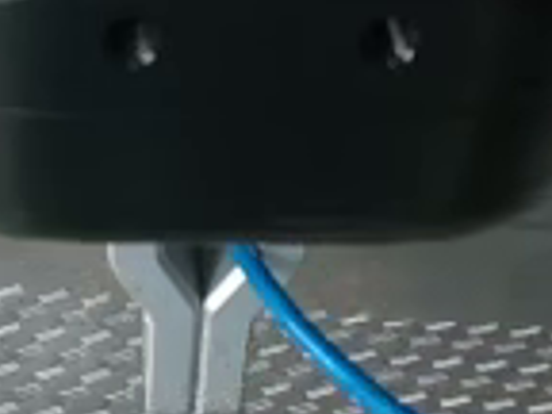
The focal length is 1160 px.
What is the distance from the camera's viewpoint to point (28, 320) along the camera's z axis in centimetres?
50.4

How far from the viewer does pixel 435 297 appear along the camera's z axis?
56.1 cm

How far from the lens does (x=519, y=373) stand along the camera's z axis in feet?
1.784

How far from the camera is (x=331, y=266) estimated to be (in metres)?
0.558

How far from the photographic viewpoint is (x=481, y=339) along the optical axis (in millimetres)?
551

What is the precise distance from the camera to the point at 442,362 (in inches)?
21.20

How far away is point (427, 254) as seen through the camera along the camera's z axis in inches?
22.65

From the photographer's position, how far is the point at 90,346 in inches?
19.81
